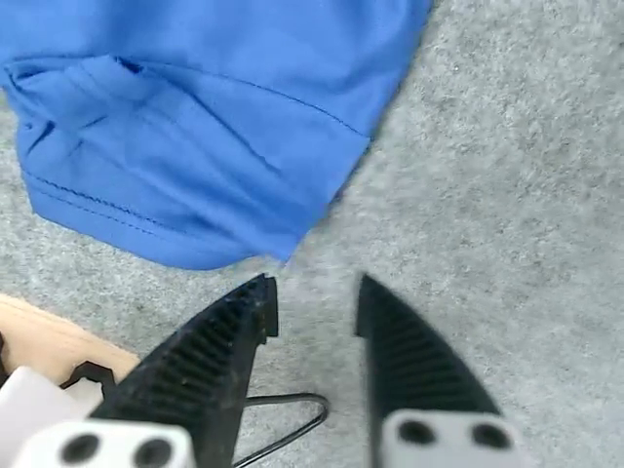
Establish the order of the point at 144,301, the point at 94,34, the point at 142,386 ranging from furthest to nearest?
1. the point at 144,301
2. the point at 94,34
3. the point at 142,386

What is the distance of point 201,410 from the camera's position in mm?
84

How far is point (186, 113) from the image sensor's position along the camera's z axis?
0.568 feet

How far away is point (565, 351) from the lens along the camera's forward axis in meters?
0.22

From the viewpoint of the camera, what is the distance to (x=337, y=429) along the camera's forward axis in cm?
23.6

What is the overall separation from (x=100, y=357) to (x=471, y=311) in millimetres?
179

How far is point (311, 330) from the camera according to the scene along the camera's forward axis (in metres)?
0.21

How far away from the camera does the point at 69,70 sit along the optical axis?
165mm

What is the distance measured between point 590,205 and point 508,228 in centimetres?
3.6

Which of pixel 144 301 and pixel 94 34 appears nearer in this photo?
pixel 94 34

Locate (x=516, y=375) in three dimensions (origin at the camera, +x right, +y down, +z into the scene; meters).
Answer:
(0.108, 0.076, 0.229)

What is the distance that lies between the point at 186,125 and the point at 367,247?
9.2 cm

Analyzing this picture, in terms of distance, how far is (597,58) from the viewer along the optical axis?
17.3cm

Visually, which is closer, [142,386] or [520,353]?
[142,386]

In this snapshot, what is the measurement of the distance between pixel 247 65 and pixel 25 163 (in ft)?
0.32

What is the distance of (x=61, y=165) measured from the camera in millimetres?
178

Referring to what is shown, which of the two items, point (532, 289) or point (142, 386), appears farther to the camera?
point (532, 289)

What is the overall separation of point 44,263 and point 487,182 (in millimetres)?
194

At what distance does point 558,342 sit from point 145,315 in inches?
7.91

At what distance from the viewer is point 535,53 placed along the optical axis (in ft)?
0.56

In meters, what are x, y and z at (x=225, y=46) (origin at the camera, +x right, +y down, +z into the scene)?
(-0.030, -0.067, 0.165)

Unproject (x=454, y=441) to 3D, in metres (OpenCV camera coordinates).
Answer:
(0.024, 0.035, 0.073)

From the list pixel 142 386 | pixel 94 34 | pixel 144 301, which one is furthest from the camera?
pixel 144 301
